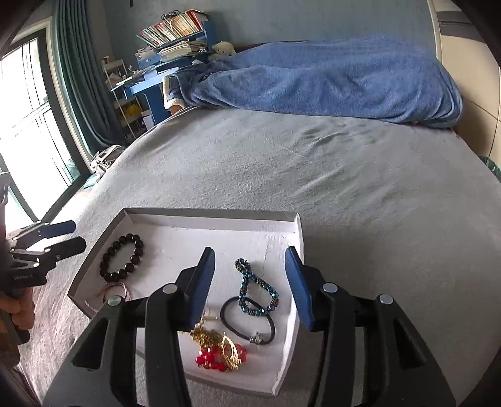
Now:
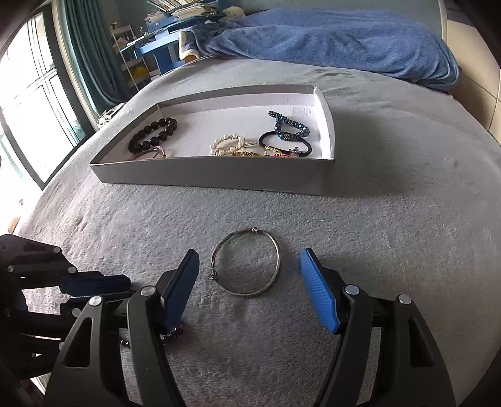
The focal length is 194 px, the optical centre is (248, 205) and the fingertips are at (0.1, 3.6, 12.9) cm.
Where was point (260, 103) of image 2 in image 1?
[231, 228]
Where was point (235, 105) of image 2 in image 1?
[203, 226]
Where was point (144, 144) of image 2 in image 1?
[112, 275]
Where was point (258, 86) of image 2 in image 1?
[229, 211]
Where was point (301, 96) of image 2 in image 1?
[279, 223]
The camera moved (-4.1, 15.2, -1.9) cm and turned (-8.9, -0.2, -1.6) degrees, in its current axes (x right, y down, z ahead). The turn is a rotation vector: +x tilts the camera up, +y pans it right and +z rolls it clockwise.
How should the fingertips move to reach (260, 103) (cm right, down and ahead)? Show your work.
In image 1: (231, 228)
Lens distortion: too large to triangulate
Estimated depth: about 27.6 cm
Right of the camera: about 1.9 cm
Down from the camera: about -16.1 cm
Offset = (right, down, depth) - fingertips = (1.9, -16.1, 27.6) - (0.1, 3.6, 12.9) = (1.8, -19.7, 14.7) cm
Would closing now pinch that exact spot? no
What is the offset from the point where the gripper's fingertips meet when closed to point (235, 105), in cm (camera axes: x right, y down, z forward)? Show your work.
In image 1: (203, 226)
Lens distortion: too large to triangulate
Estimated depth: about 28.7 cm
Right of the camera: about -2.2 cm
Down from the camera: about -16.5 cm
Offset = (right, down, depth) - fingertips = (-2.2, -16.5, 28.7) - (0.1, 3.6, 12.9) = (-2.3, -20.1, 15.8) cm
Would closing now pinch that exact spot? no
